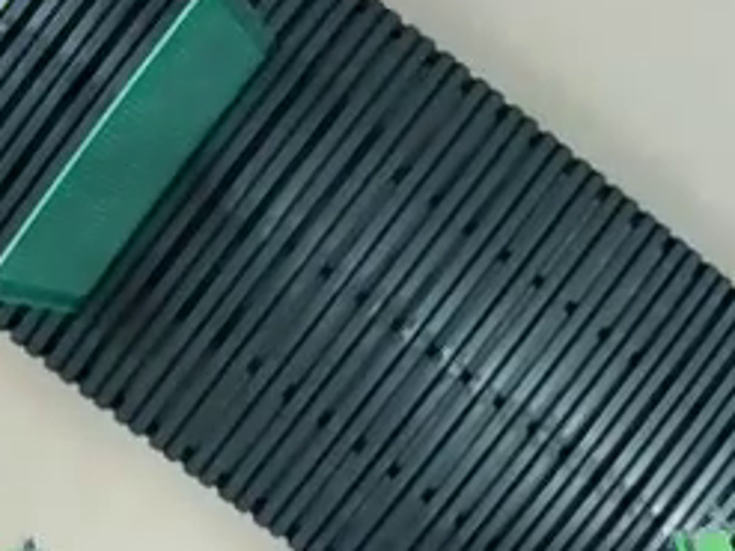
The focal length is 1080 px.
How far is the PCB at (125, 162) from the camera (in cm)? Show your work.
True size ≈ 12.0 cm
Edge pixels: (18, 305), (246, 3)
Size in the image = sqrt((246 - 18)^2 + (305 - 3)^2) = 378 px
Distance = focal length * true size / size in the image = 1080 * 12.0 / 378 = 34.3 cm
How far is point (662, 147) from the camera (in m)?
0.41
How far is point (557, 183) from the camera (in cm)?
38.6
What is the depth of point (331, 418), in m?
0.38
